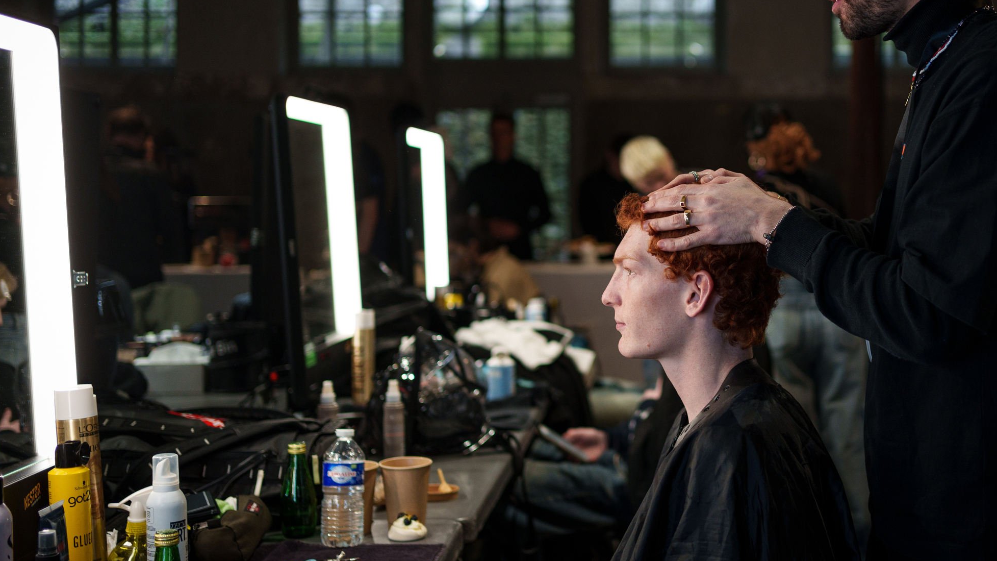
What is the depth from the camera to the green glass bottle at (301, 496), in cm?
157.0
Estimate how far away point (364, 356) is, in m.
2.342
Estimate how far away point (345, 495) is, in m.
1.541
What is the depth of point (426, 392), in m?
2.158
